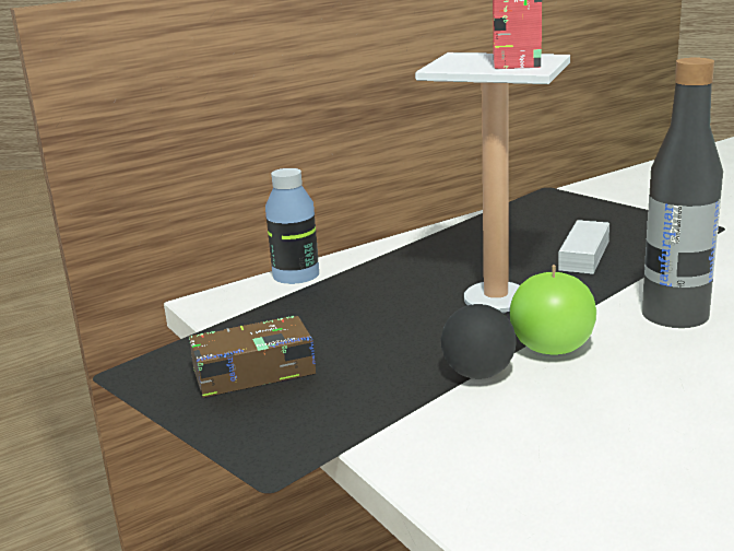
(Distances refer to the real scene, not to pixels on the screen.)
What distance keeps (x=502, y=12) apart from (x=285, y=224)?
0.311 m

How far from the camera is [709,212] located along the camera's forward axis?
78.4 centimetres

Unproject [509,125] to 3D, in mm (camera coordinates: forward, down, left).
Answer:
(1589, -257, -244)

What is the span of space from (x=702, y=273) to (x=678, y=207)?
6.8 centimetres

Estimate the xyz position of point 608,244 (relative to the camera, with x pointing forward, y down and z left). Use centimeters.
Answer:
(101.5, -3.4, -26.5)

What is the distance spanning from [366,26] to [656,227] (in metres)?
0.707

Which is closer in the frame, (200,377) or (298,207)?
(200,377)

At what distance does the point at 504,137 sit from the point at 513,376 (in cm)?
21.5

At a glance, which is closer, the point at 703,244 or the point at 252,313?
the point at 703,244

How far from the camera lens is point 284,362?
0.776m

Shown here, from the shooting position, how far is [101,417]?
1.337m

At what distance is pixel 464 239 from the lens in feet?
3.453

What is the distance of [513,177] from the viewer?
5.354 ft

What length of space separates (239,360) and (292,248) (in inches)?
8.47

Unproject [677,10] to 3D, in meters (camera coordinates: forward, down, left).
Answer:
(1.729, -0.496, -0.582)

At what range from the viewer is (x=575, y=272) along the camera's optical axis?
0.950 metres

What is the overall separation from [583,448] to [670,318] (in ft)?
0.703

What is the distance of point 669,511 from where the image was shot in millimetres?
596

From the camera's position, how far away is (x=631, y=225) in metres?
1.062

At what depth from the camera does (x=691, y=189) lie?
0.774 meters
